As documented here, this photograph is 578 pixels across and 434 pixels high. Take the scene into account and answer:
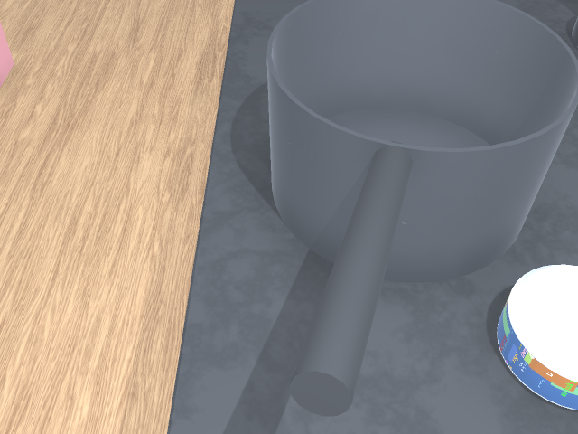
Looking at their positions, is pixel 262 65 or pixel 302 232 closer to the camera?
pixel 302 232

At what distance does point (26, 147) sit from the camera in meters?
1.59

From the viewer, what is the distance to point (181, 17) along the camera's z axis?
207.4 centimetres

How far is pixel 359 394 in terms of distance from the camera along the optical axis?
36.3cm

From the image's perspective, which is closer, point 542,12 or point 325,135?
point 325,135

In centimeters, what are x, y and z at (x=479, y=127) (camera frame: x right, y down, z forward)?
(15.7, -7.4, 52.2)

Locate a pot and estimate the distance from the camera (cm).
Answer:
(411,99), 54.3 cm

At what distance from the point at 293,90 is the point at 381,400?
0.796 feet

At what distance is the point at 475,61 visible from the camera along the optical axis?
0.49 meters

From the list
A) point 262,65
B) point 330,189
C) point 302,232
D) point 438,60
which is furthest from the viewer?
point 262,65

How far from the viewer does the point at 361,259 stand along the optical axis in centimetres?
25.9

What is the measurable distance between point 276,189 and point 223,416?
168mm

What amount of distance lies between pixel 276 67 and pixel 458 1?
0.15m

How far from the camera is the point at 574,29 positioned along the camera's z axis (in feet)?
2.10

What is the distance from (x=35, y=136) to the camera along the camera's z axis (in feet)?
5.33

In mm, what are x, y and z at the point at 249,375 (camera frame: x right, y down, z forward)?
(-23, 93, 370)

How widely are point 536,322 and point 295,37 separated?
25.4 centimetres

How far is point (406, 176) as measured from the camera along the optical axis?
32.7 cm
